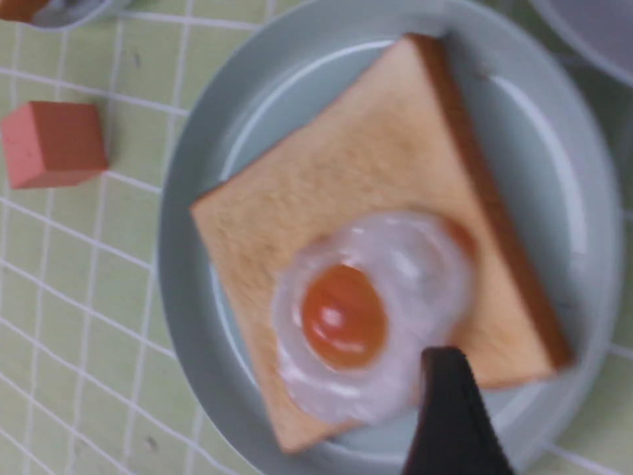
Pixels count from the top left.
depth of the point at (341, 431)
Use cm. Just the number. 23.7
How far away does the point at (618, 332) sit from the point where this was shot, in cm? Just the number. 20.2
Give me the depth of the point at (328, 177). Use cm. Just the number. 22.0
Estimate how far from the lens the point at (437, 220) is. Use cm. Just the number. 20.0
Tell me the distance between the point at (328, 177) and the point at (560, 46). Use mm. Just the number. 89
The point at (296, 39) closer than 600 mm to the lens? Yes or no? yes
